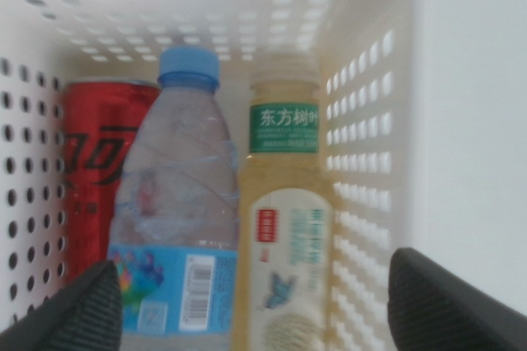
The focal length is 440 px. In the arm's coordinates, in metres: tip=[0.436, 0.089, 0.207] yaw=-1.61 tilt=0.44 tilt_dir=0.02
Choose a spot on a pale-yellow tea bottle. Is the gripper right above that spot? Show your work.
Pale-yellow tea bottle: pixel (288, 214)
Going straight down, the gripper lands at: (262, 245)
Offset right in the image: about 0.014 m
Offset up in the image: about 0.016 m
Image right, in the arm's axes = (cos(yaw), sin(yaw)) = (cos(-1.61), sin(-1.61)) = (-0.039, -0.999)
Image up, in the arm's axes = (-sin(yaw), cos(yaw)) = (0.999, -0.039)
Move = offset right * image right + offset up * image up = 0.014 * (-0.039, -0.999) + 0.016 * (0.999, -0.039) = (0.015, -0.015) m
Target = tip + move = (0.436, 0.089) + (0.015, -0.015) = (0.451, 0.074) m
Length of the move = sqrt(0.015^2 + (-0.015)^2) = 0.021 m
Lined up (within 0.02 m)? 0.021 >= 0.02, so no
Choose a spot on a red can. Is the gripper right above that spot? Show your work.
Red can: pixel (93, 175)
Going straight down, the gripper lands at: (262, 245)
Offset right in the image: about -0.090 m
Offset up in the image: about 0.041 m
Image right, in the arm's axes = (cos(yaw), sin(yaw)) = (cos(-1.61), sin(-1.61)) = (-0.039, -0.999)
Image up, in the arm's axes = (-sin(yaw), cos(yaw)) = (0.999, -0.039)
Move = offset right * image right + offset up * image up = -0.090 * (-0.039, -0.999) + 0.041 * (0.999, -0.039) = (0.044, 0.088) m
Target = tip + move = (0.436, 0.089) + (0.044, 0.088) = (0.480, 0.177) m
Length of the move = sqrt(0.044^2 + 0.088^2) = 0.098 m
Lined up (within 0.02 m)? 0.098 >= 0.02, so no
